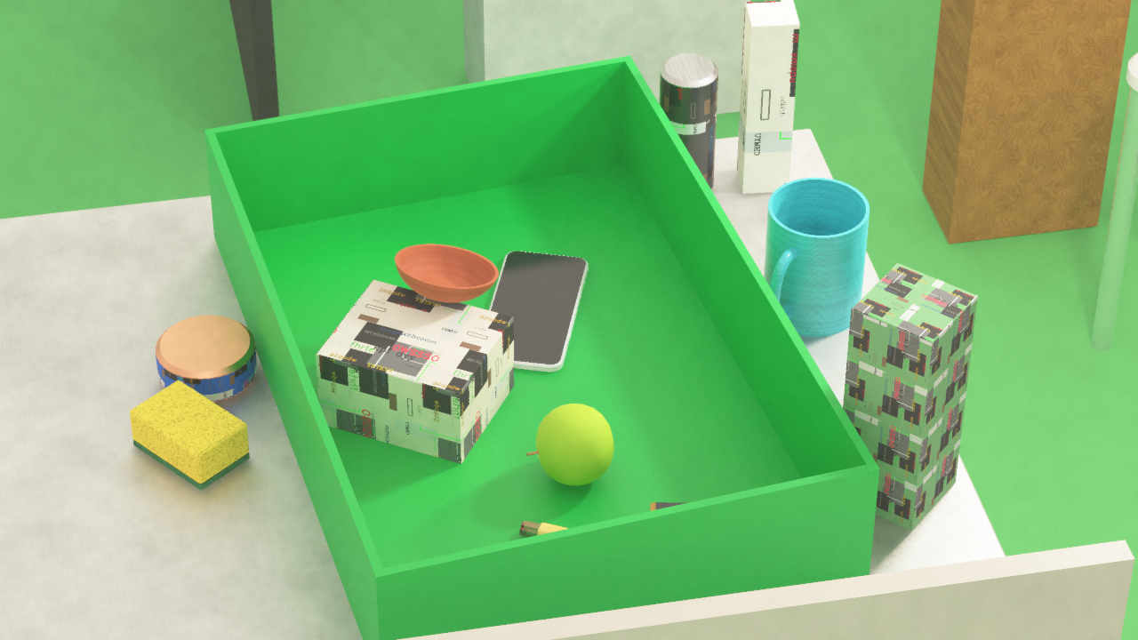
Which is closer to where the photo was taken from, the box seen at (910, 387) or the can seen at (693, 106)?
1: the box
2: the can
1: the box

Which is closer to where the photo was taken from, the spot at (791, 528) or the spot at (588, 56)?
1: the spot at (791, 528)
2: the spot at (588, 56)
1: the spot at (791, 528)

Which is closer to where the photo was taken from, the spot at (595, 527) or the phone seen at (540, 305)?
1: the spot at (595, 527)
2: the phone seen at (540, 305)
1: the spot at (595, 527)

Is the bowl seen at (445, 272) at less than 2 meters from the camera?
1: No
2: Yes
1: No

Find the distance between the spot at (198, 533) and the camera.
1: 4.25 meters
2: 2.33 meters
2: 2.33 meters

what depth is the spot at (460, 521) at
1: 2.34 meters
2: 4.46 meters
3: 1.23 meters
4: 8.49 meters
1: 2.34 meters

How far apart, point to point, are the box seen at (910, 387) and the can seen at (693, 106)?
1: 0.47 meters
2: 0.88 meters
1: 0.47 meters

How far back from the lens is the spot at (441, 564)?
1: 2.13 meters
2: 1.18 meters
1: 2.13 meters

